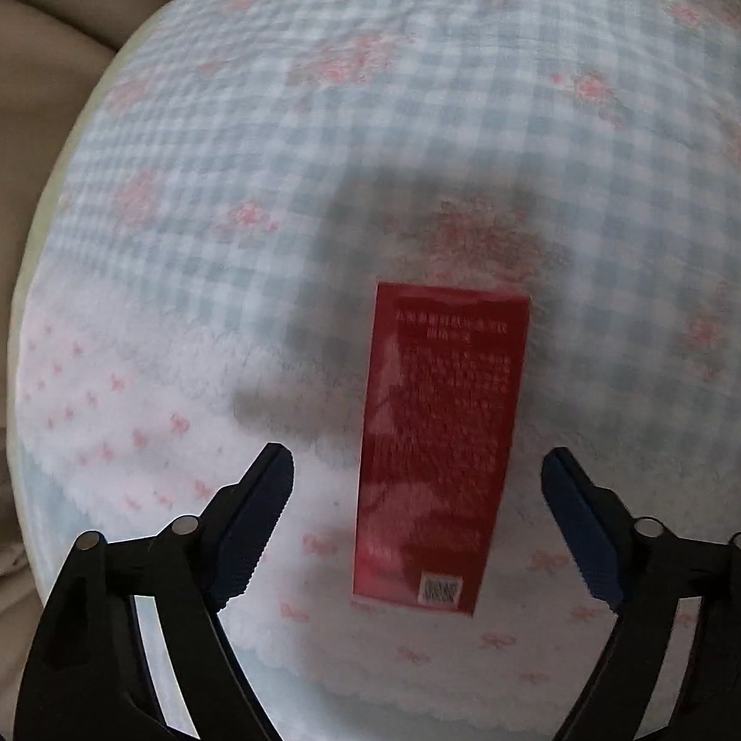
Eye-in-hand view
Pulling the cloth at 540,129 to centre it in the picture: is the trailing edge its right or left side?
Answer:
right
Would the cloth at 540,129 sit on the left once the photo is rotated through 180 degrees?
Answer:
yes
